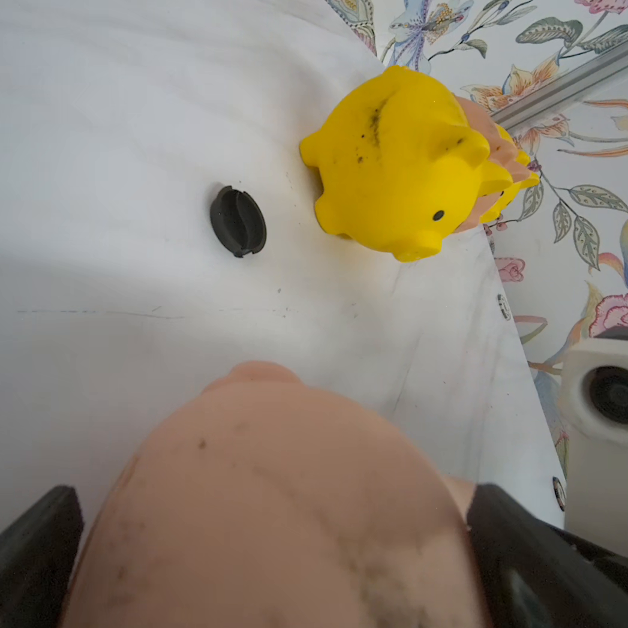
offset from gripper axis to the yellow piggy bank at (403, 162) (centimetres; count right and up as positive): 7.3, 4.1
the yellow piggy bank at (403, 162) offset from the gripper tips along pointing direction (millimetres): 172
